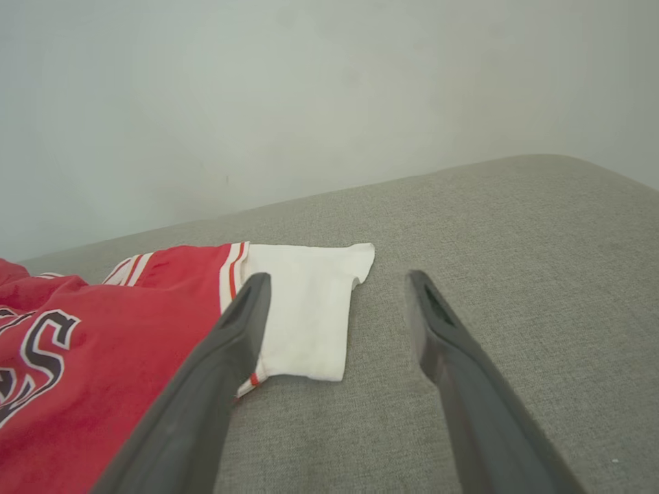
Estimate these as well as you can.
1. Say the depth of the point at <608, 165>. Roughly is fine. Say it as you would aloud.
Twenty-two inches
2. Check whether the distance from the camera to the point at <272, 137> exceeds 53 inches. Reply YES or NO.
NO
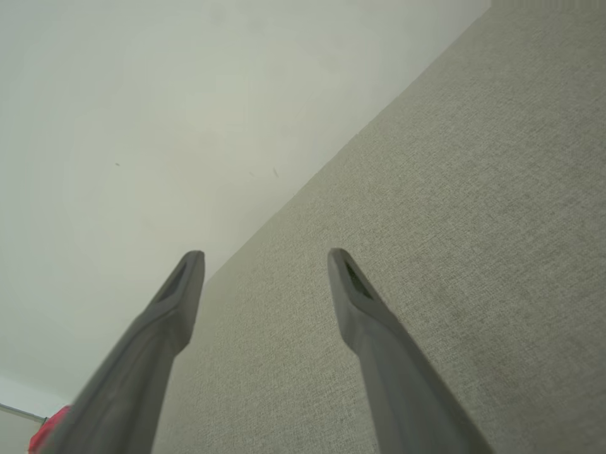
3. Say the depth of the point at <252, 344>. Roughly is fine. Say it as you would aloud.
Twelve inches
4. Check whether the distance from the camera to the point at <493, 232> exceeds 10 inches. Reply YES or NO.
NO
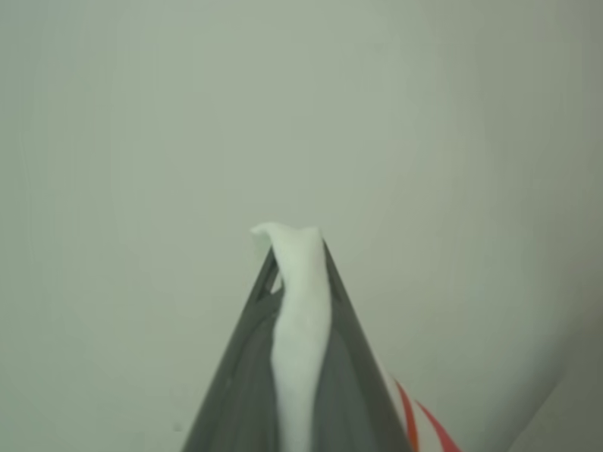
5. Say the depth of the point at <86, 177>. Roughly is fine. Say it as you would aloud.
Fourteen inches
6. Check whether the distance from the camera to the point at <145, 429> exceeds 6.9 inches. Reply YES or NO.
YES
